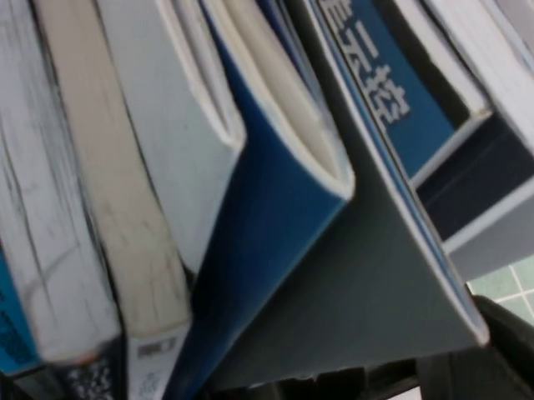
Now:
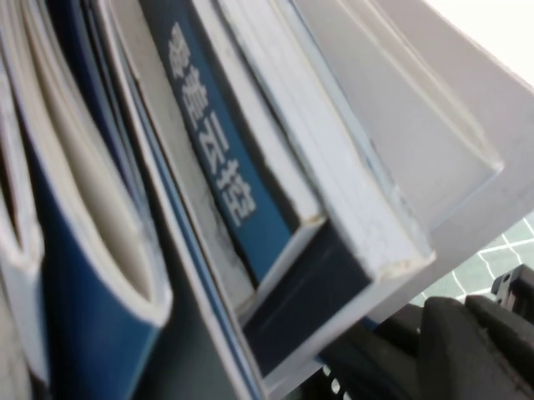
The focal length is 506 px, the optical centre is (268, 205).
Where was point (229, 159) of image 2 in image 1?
[377, 66]
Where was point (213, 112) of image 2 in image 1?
[358, 21]
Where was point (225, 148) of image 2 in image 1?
[374, 56]
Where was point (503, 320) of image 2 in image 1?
on the gripper
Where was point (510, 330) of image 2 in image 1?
on the gripper
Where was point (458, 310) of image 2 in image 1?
on the gripper
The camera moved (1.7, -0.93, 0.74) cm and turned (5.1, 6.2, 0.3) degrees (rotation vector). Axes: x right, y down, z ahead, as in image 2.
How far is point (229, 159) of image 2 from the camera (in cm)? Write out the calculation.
Match in image 1: (377, 66)
Lens distortion: small
Without the rotation = (377, 66) rotated by (-5.1, -6.2, -0.3) degrees = (319, 115)
Parallax in x = 319 - 229 = 90 px
Pixels from centre = 319 - 268 = 51 px
Depth = (focal length * move right - pixels from centre * move ahead) / parallax = (506 * 1.7 - 51 * 0.74) / 90 = (860.2 - 37.74) / 90 = 822.46 / 90 = 9.1 cm
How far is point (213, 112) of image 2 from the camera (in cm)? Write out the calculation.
Match in image 1: (358, 21)
Lens distortion: small
Without the rotation = (358, 21) rotated by (-5.1, -6.2, -0.3) degrees = (300, 72)
Parallax in x = 300 - 213 = 87 px
Pixels from centre = 300 - 268 = 32 px
Depth = (focal length * move right - pixels from centre * move ahead) / parallax = (506 * 1.7 - 32 * 0.74) / 87 = (860.2 - 23.68) / 87 = 836.52 / 87 = 9.6 cm
